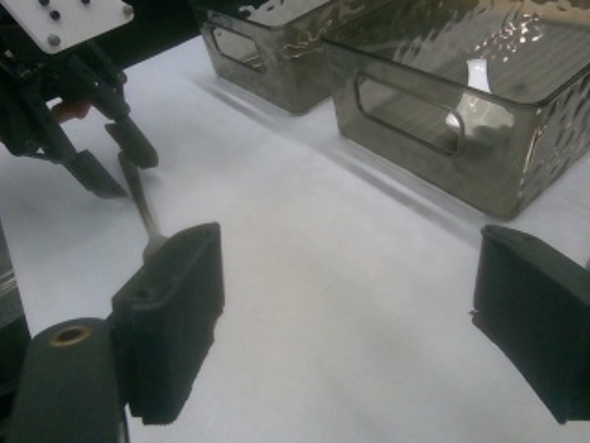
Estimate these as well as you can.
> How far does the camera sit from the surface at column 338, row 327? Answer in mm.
202mm.
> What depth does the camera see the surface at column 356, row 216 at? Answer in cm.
25.2cm.
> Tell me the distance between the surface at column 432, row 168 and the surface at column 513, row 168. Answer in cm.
5.4cm.
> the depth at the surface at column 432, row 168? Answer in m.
0.245m.
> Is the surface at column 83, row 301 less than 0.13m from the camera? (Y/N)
N.
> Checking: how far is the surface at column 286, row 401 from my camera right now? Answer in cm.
18.3cm.
